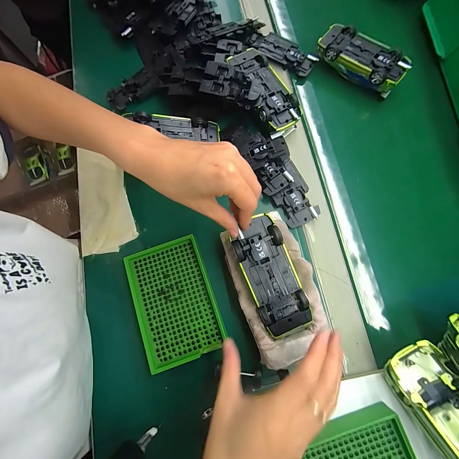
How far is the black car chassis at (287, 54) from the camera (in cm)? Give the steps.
Edge pixels: (252, 34), (312, 69)
Actual size: about 11.1 cm
Size in the image = sqrt((312 - 252)^2 + (69 - 34)^2) = 69 px
Focal length: about 220 px
Distance from the camera = focal length * actual size / size in the image = 220 * 11.1 / 69 = 35.4 cm
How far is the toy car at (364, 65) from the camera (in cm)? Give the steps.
Edge pixels: (319, 37), (401, 80)
Actual size: about 13.9 cm
Size in the image = sqrt((401 - 319)^2 + (80 - 37)^2) = 93 px
Distance from the camera = focal length * actual size / size in the image = 220 * 13.9 / 93 = 32.9 cm
